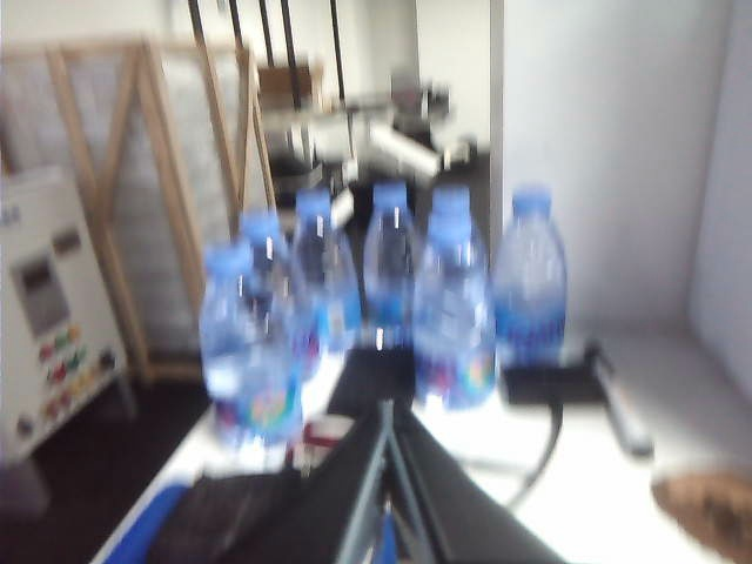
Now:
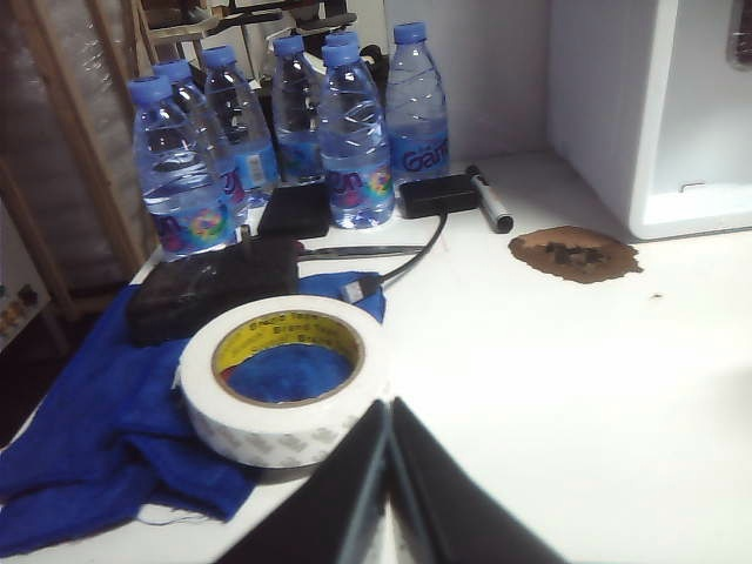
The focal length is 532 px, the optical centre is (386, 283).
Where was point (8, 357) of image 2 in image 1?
[78, 417]
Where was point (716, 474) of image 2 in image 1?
out of view
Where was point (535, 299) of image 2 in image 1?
out of view
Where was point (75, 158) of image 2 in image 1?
[174, 232]
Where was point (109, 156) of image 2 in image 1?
[206, 233]
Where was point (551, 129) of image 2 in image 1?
[696, 309]
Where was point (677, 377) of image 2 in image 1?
out of view
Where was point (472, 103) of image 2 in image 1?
[597, 267]
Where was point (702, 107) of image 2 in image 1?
out of view
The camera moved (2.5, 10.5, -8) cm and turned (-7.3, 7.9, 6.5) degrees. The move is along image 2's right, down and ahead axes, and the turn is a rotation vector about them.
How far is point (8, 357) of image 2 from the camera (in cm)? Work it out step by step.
Match in image 1: (78, 417)
Lens distortion: small
Without the rotation = (78, 417) rotated by (7.3, -7.9, -6.5) degrees = (-3, 396)
Disparity in y = 396 − 357 = 39 px
Pixels from centre = 396 − 283 = 113 px
Depth = (focal length × move down − pixels from centre × move ahead) / disparity = (532 × 10.5 − 113 × (-8)) / 39 = (5586 − (-904)) / 39 = 6490 / 39 = 166.4 cm
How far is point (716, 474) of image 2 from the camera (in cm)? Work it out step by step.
Match in image 1: out of view, so can't triangulate
Depth ≈ 25.9 cm
